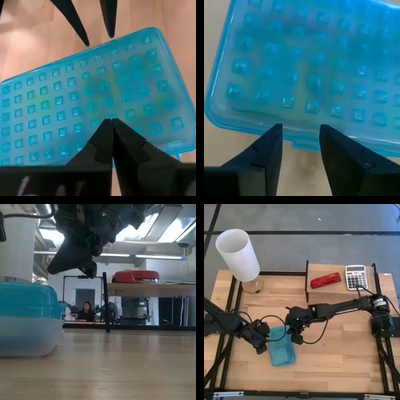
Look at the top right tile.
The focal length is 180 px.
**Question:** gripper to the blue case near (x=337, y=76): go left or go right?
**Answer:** Confirmed: right.

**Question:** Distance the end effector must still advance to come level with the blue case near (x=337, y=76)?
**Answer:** Roughly 1.8 inches ahead of the tips.

